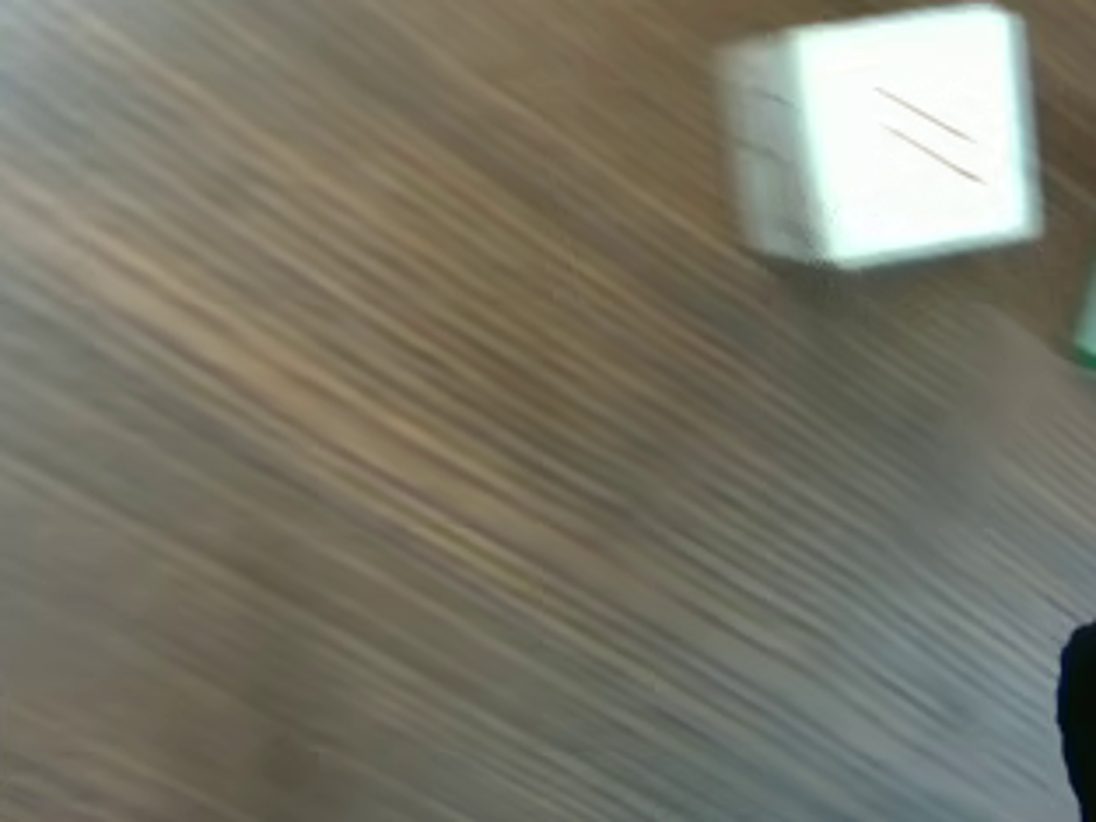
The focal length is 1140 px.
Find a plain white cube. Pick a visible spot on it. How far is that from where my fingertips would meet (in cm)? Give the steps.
Where the fingertips would meet: pixel (536, 667), depth: about 9.5 cm
Plain white cube: pixel (880, 103), depth: about 14.6 cm
Forward = object depth - fingertip depth = 14.6 - 9.5 = 5.1 cm
Right of the fingertips: about 4.4 cm
Down from the fingertips: about -5.5 cm
Distance = sqrt(forward^2 + right^2 + down^2) = sqrt(5.1^2 + 4.4^2 + (-5.5)^2) = 8.7 cm
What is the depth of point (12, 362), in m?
0.157
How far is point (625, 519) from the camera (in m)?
0.176
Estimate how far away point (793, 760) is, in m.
0.185
